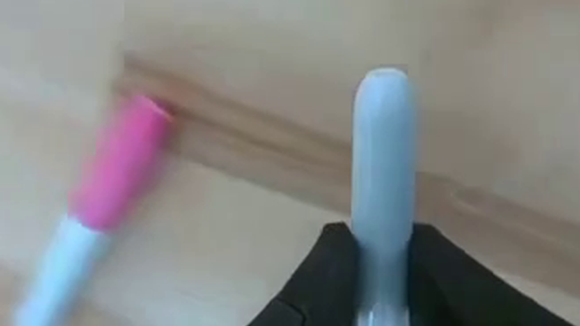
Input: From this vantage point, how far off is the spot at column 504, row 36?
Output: It's 4.9 inches away.
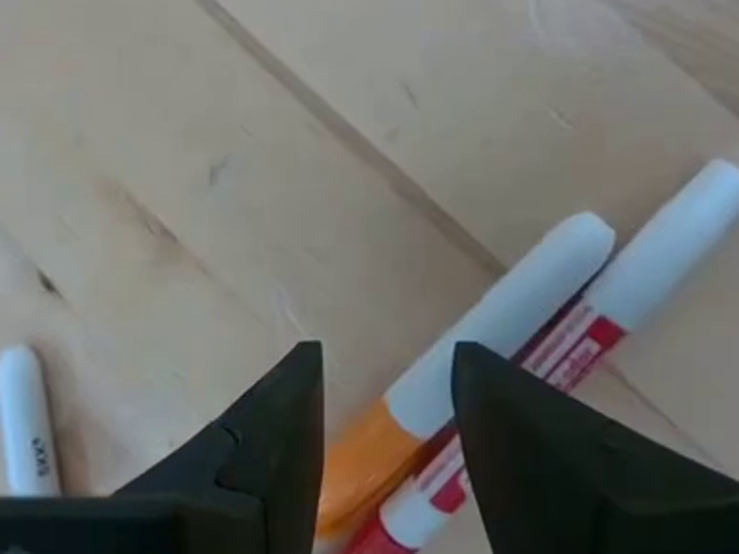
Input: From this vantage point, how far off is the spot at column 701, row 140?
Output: It's 4.1 inches away.
